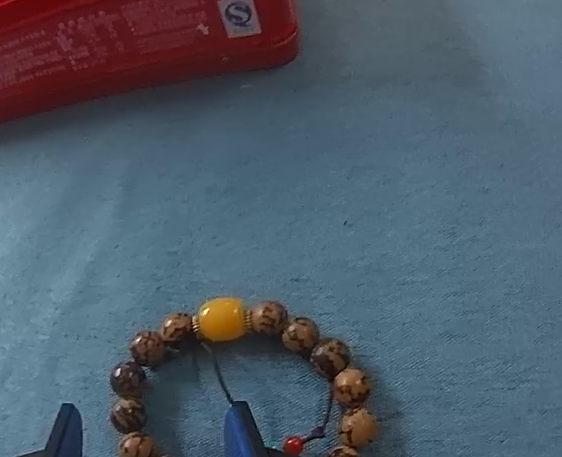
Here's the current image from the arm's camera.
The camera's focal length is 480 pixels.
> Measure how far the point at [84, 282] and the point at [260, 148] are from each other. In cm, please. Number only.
8.6
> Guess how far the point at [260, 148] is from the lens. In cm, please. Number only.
18.7
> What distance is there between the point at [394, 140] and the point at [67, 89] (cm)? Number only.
15.6
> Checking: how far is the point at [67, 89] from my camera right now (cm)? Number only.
21.4
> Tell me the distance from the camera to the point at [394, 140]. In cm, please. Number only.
18.2
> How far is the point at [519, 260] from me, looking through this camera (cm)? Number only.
15.0
